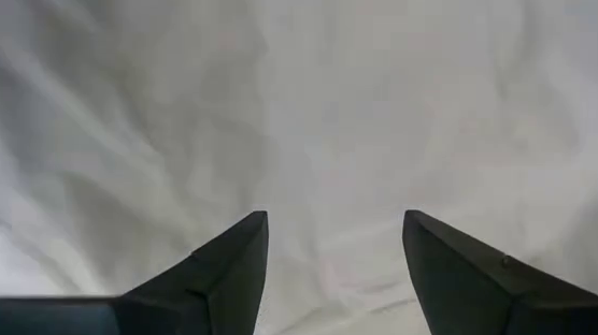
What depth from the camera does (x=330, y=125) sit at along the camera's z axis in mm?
154

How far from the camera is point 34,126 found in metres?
0.143

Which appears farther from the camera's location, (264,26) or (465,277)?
(264,26)

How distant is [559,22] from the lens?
144mm

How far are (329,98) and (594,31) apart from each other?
11.6 centimetres

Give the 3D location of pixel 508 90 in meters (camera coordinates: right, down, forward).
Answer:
(0.093, -0.034, 0.153)

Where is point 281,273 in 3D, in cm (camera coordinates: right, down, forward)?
(-0.9, 5.5, 17.9)

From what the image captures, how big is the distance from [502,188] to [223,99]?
0.139 meters

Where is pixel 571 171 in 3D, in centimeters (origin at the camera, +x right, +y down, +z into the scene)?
(13.3, 0.2, 16.6)

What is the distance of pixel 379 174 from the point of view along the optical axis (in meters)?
0.165

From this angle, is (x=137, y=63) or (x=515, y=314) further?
(x=137, y=63)

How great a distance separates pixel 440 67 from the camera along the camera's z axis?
147 mm

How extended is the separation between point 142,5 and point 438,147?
0.136 meters

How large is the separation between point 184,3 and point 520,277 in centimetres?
13.5

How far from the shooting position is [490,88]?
0.499ft

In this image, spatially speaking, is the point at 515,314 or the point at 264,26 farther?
the point at 264,26

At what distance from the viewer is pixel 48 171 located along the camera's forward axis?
0.151m

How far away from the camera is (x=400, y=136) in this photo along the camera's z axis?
15.8 cm

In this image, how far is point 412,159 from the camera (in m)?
0.163

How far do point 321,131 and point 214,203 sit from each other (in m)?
0.059

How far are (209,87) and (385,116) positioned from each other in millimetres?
76
